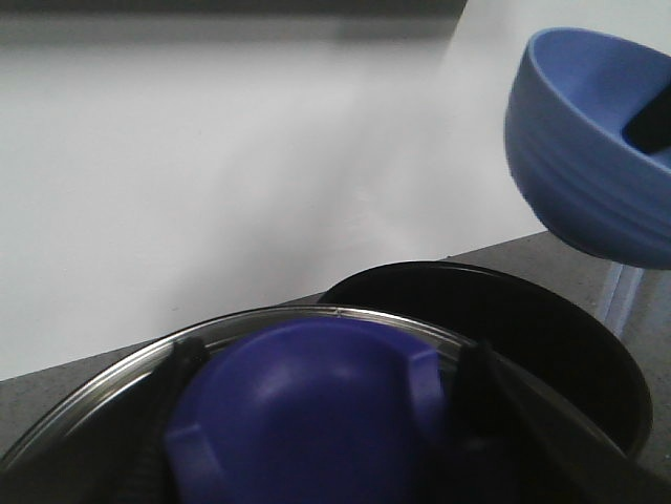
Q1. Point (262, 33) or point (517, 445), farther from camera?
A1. point (262, 33)

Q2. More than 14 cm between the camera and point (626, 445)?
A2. yes

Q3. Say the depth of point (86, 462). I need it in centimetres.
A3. 6.6 cm

